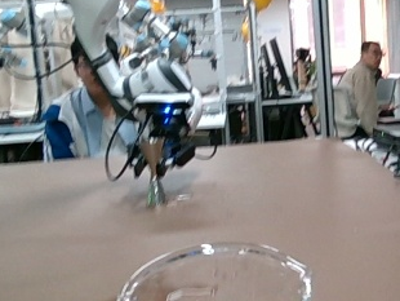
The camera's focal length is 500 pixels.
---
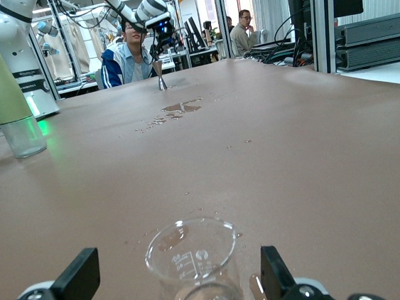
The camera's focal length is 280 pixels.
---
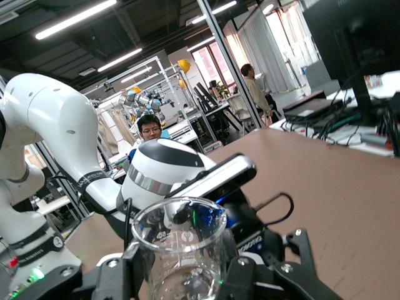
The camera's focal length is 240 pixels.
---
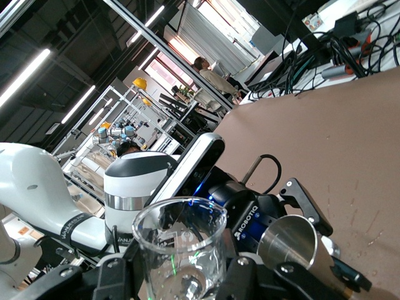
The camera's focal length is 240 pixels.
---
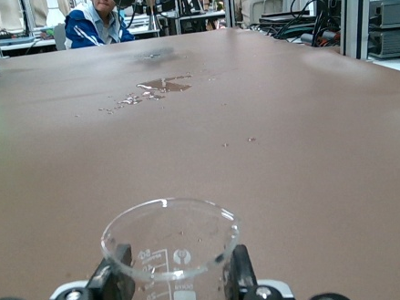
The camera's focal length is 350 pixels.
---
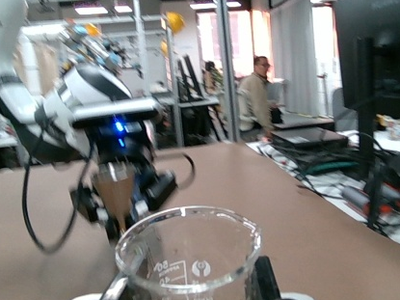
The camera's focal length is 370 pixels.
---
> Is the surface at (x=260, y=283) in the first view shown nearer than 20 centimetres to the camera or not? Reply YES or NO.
YES
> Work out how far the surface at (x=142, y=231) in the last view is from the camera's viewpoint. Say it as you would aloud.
Sixteen centimetres
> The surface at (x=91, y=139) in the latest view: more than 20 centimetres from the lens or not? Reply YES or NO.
YES
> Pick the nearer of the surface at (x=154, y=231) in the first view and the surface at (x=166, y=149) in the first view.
The surface at (x=154, y=231) in the first view
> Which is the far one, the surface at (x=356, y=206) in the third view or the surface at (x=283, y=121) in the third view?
The surface at (x=283, y=121) in the third view
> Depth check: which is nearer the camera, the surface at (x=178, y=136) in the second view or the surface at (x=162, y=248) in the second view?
The surface at (x=162, y=248) in the second view
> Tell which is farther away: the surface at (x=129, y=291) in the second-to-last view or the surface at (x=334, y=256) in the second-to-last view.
The surface at (x=334, y=256) in the second-to-last view
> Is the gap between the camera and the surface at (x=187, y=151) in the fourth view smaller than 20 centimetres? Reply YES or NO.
NO
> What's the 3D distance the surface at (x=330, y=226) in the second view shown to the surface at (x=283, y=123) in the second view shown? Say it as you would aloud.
Twenty-seven centimetres
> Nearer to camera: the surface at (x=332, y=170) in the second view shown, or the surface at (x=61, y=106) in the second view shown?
The surface at (x=332, y=170) in the second view shown
